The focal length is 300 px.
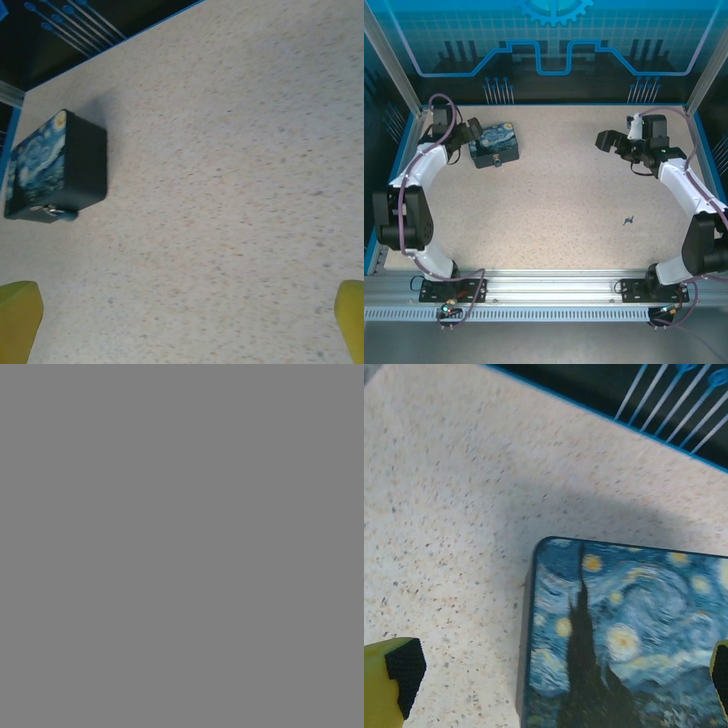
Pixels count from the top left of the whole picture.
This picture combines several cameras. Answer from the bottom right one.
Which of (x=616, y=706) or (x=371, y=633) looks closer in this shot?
(x=616, y=706)

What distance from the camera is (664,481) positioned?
0.337 metres

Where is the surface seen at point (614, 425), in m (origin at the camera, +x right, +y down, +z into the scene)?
(0.083, -0.147, 0.353)

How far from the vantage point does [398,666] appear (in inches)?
3.31

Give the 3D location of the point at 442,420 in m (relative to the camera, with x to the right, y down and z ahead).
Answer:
(-0.107, -0.130, 0.309)

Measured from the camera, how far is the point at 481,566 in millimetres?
263

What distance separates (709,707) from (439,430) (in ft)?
1.085

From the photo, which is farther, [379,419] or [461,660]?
[379,419]

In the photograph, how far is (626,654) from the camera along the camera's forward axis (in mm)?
185

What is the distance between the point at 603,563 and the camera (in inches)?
7.97

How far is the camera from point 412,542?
0.260 m

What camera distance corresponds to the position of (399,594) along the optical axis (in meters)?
0.244

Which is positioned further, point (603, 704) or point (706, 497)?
point (706, 497)

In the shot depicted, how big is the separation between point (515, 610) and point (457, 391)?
0.806ft

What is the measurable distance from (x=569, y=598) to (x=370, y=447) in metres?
0.239

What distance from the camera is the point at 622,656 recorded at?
0.602 ft

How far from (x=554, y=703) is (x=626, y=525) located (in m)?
0.194
